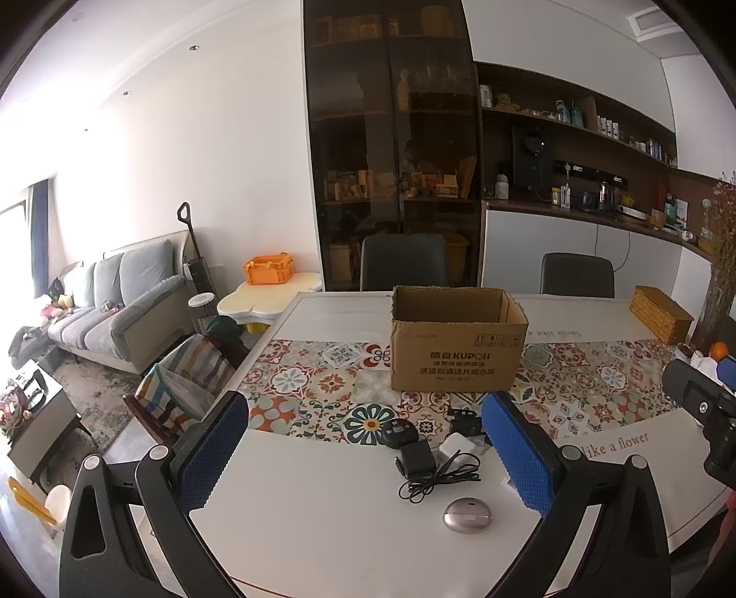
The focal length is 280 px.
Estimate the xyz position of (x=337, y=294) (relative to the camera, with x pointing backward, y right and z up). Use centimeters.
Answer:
(-93.7, -9.1, 6.0)

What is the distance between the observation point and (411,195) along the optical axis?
132.6 cm

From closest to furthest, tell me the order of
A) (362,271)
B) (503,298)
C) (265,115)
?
(503,298), (362,271), (265,115)

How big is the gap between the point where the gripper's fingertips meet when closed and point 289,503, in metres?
0.316

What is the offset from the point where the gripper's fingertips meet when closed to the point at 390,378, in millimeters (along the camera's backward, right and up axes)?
(-422, 51, -96)

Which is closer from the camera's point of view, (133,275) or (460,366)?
(460,366)

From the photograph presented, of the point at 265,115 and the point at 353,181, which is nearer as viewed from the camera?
the point at 353,181

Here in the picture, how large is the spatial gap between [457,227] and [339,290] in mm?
746

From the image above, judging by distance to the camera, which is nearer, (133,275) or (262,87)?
(262,87)

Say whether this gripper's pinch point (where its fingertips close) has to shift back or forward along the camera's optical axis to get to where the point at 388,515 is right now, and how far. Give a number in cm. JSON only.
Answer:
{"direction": "forward", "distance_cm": 16.9}

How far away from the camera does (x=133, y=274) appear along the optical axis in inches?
71.68

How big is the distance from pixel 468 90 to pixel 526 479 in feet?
5.090

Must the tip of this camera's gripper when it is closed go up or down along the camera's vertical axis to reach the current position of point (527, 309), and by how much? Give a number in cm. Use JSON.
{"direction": "up", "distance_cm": 4.4}

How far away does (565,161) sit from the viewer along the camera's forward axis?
1.241 metres

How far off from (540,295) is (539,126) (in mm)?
1168

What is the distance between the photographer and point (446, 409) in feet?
1.528

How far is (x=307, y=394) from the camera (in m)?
0.521

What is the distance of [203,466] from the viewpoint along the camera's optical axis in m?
0.067

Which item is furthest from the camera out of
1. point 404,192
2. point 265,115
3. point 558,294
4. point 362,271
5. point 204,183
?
point 204,183

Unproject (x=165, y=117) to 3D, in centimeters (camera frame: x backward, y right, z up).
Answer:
(-148.0, -167.0, 163.2)

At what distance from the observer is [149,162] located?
1.670 m

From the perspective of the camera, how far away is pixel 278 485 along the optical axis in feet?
1.130

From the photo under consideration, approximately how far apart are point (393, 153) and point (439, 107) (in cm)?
34.9

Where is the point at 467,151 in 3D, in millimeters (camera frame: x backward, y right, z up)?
(-1167, 506, 798)

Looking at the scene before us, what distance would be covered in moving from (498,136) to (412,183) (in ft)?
2.170

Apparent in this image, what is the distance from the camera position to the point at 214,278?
80.95 inches

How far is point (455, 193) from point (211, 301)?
151.9 cm
